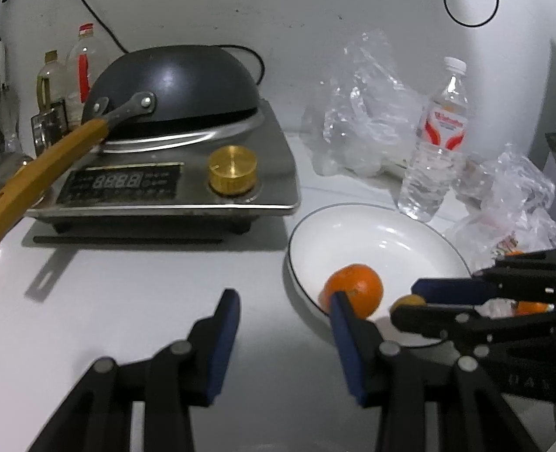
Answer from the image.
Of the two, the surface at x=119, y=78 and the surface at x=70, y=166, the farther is the surface at x=119, y=78.
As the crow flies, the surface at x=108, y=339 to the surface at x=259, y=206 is 16.1 centimeters.
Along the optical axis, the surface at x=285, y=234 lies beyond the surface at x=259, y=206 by 7.9 centimeters.
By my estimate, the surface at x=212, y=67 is 31.2 centimeters from the camera.
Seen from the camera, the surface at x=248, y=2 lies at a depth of 42.5 centimeters.
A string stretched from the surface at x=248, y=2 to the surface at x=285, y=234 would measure 51.4 centimeters.
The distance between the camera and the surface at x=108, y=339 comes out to 16.1 centimeters.
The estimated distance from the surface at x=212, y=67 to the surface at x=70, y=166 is 22.9 centimeters.
